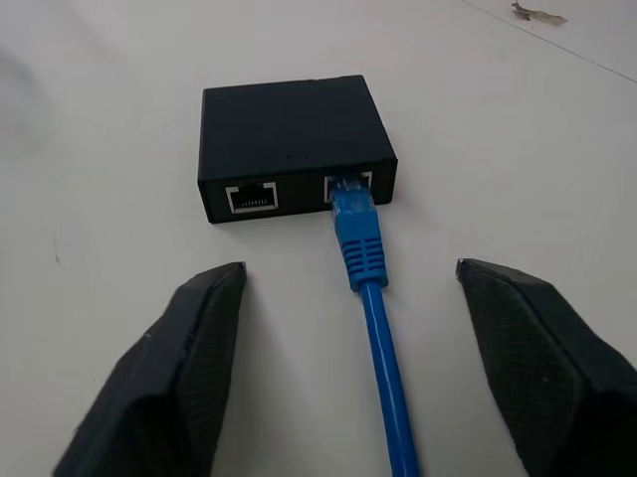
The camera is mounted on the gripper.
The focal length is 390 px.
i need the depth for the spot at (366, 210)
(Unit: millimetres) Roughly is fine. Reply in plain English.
Its depth is about 108mm.
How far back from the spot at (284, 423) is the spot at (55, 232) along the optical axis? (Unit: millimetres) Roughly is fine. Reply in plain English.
Depth difference is 33mm.
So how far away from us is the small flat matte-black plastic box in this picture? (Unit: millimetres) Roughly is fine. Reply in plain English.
About 119mm.
